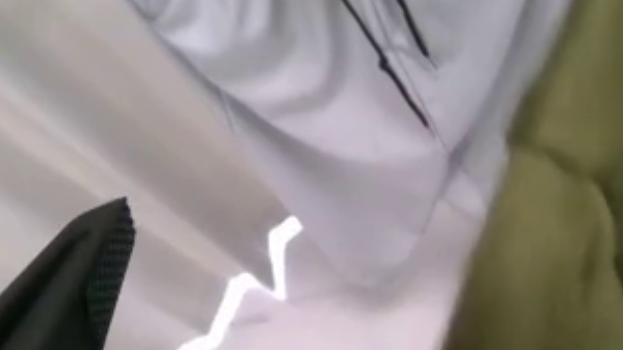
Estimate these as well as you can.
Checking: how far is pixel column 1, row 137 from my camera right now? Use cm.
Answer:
about 107.2cm
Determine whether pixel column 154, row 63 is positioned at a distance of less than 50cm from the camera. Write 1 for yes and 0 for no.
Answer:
0
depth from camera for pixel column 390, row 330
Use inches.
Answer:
about 53.1in
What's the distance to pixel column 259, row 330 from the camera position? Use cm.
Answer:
about 151.2cm
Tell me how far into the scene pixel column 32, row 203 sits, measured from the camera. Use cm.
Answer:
about 114.7cm
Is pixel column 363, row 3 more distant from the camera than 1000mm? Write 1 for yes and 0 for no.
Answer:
0
